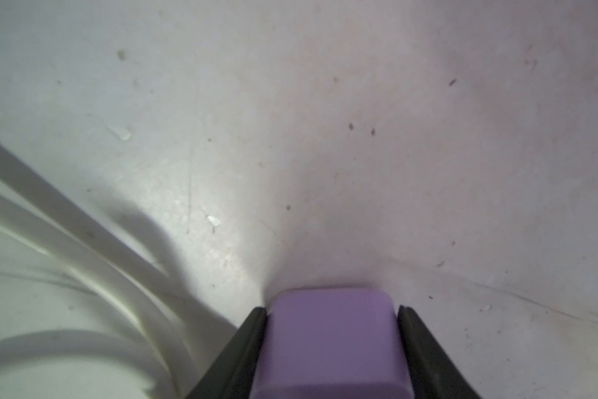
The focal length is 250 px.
Question: How far is the purple block near [331, 357] from me, looking through this camera? A rough figure will do.
Answer: Roughly 75 mm.

